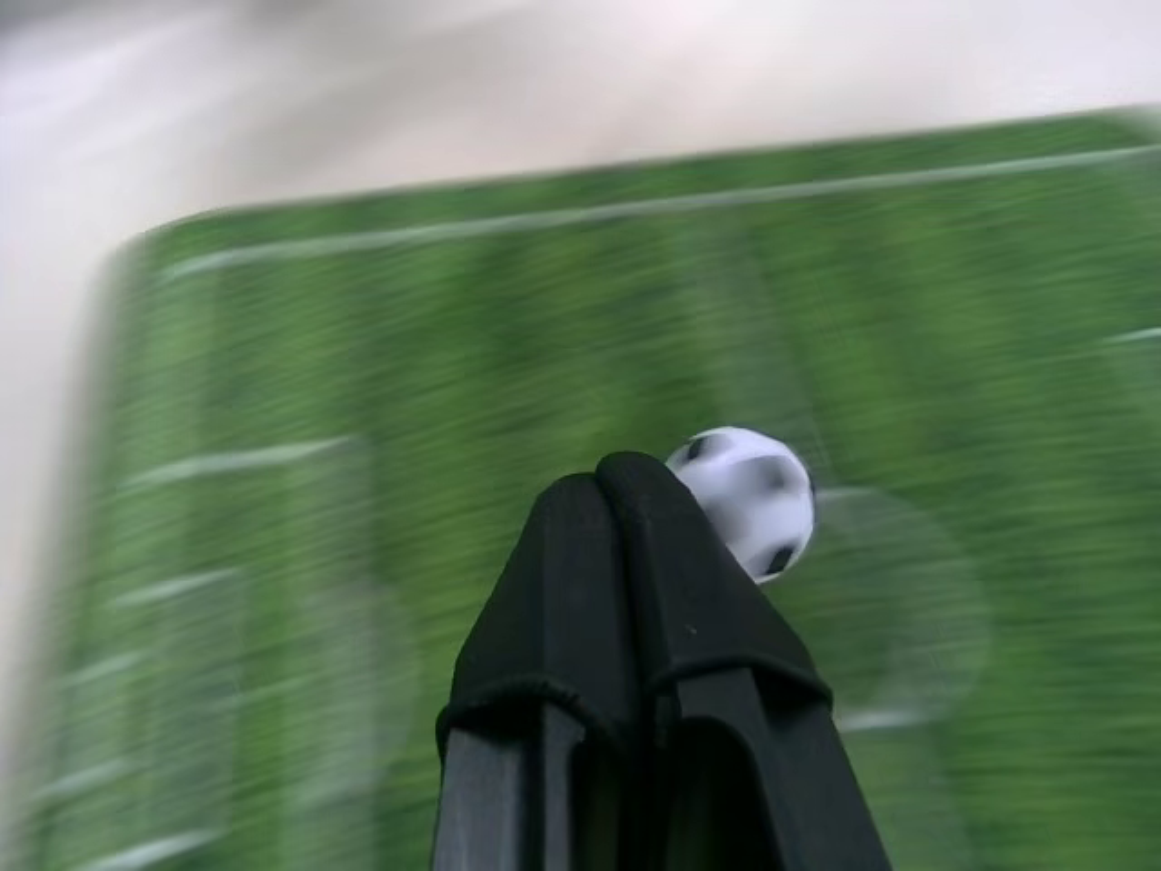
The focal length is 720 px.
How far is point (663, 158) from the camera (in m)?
0.17
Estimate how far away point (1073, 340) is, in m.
0.14
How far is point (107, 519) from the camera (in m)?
0.13
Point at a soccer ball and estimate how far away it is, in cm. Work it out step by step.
Pixel: (751, 485)
Opposite edges: (711, 431), (801, 553)
Span in the image = √((801 - 711)² + (553 - 431)²) = 152 px
Physical span ≈ 2.2 cm
Distance = focal length × physical span / span in the image = 720 × 2.2 / 152 = 10.4 cm
